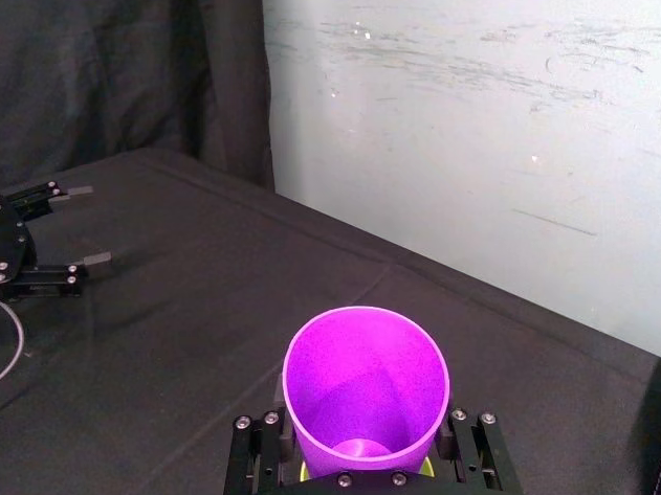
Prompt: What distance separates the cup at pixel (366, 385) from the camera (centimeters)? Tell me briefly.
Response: In camera coordinates, the cup at pixel (366, 385) has a depth of 18.4 cm.

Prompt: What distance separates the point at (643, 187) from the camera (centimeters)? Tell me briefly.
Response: In camera coordinates, the point at (643, 187) has a depth of 51.9 cm.

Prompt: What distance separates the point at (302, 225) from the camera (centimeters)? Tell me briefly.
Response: In camera coordinates, the point at (302, 225) has a depth of 54.2 cm.

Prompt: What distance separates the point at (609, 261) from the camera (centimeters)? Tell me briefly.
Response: In camera coordinates, the point at (609, 261) has a depth of 58.5 cm.

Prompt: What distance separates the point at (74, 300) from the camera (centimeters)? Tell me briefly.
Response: In camera coordinates, the point at (74, 300) has a depth of 43.0 cm.

